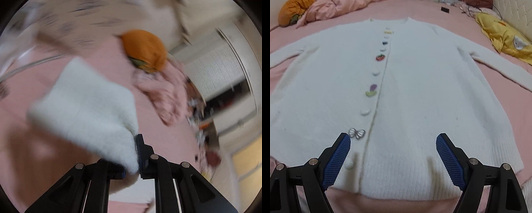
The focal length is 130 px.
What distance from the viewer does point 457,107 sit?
204mm

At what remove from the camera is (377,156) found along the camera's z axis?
0.15 metres

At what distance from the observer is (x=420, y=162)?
0.486 feet

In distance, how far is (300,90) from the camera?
0.20m

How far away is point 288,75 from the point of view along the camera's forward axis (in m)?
0.21

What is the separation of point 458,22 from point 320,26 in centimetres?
77.7

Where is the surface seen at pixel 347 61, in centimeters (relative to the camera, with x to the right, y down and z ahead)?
(-12.0, -10.0, 26.1)

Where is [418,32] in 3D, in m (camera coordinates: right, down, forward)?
(0.063, -0.245, 0.380)

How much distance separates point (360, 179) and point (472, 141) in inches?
6.43

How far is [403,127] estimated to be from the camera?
176mm

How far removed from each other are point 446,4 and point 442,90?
148.4 centimetres

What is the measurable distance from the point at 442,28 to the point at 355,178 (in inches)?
21.11

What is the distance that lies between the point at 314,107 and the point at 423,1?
1.42 meters

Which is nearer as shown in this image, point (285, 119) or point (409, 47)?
point (285, 119)

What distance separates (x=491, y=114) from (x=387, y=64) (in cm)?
22.6

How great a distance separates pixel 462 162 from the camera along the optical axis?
7.5cm

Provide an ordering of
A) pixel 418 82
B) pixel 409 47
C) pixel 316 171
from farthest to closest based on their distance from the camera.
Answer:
pixel 409 47, pixel 418 82, pixel 316 171

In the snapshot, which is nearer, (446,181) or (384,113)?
(446,181)

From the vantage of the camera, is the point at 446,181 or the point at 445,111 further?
the point at 445,111

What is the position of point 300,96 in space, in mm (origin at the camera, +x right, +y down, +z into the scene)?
(-194, -17, 193)

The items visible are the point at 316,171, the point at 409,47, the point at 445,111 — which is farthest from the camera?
the point at 409,47

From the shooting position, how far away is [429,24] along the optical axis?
17.23 inches

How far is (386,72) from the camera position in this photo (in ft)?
0.79
